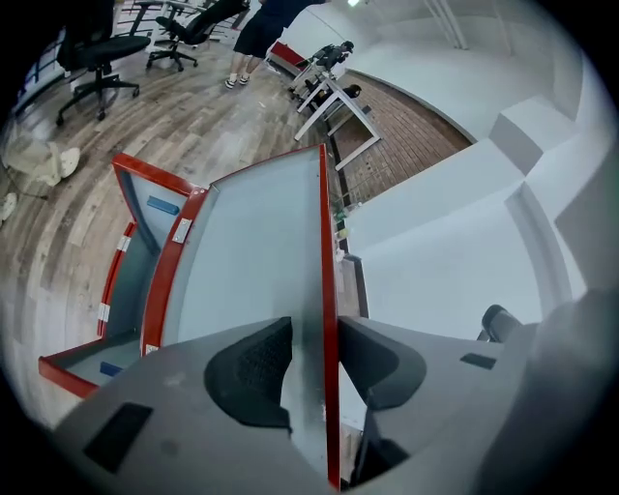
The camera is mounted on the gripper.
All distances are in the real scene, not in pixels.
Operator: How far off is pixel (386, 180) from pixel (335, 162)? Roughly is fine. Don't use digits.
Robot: One hundred centimetres
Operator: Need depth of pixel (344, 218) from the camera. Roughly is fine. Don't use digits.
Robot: One hundred thirty-two centimetres
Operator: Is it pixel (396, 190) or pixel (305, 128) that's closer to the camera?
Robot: Pixel (396, 190)
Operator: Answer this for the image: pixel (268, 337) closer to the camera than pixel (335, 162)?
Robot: Yes
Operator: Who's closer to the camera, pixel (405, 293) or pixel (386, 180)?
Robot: Pixel (405, 293)
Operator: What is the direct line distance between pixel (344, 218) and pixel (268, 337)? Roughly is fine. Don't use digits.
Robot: One hundred thirty-four centimetres
